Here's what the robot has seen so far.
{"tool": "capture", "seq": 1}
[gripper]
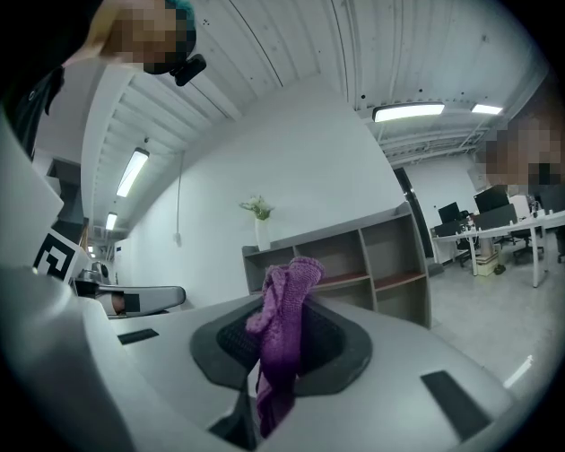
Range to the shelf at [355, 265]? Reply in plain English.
Close to 64.0 cm.

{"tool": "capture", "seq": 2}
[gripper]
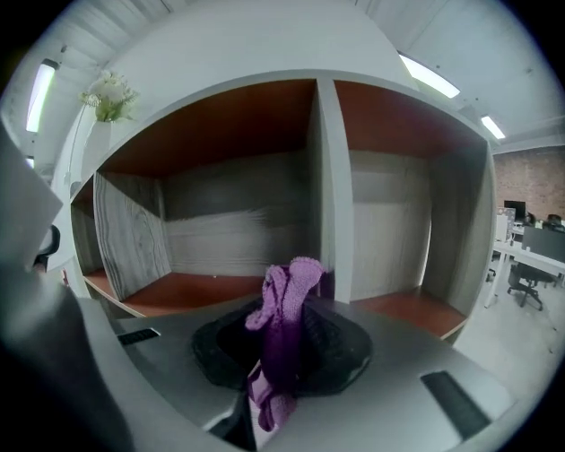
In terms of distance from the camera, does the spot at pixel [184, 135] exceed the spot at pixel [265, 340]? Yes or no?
yes

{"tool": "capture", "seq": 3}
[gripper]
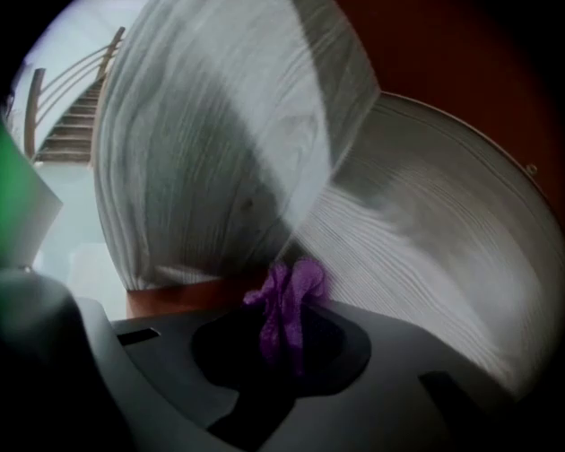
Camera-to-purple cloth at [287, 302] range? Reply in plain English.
Its depth is about 9.1 cm.

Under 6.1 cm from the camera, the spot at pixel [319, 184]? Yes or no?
no

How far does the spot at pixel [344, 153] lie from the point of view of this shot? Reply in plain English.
9.8 cm.

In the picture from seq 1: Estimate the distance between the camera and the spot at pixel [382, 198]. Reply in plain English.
63.5 cm, roughly.

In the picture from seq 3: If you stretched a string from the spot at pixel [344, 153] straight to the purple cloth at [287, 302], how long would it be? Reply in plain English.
They're about 12.5 cm apart.

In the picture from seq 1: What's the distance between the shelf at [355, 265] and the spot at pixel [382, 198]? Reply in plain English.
Around 39.2 cm.

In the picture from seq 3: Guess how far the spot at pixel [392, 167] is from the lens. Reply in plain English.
That's 7.7 cm.

